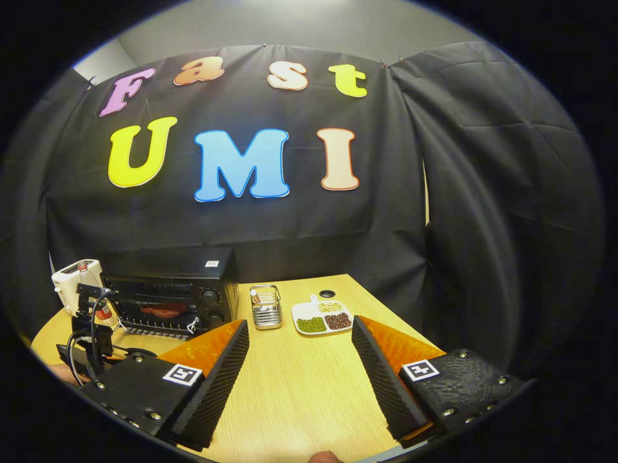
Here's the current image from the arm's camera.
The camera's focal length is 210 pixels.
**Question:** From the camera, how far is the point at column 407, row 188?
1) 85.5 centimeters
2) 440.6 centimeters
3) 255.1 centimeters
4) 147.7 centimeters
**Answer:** 1

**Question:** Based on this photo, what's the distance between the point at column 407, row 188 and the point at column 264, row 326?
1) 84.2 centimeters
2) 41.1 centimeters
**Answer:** 1

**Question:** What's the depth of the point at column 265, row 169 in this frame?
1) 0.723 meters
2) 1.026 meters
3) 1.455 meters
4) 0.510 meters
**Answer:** 1

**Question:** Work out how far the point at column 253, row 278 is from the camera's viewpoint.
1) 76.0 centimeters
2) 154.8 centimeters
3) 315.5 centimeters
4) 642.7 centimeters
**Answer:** 1

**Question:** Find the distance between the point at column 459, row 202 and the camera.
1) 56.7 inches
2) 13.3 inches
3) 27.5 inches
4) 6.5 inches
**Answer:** 3

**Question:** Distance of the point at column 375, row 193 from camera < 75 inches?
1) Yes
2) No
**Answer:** 1

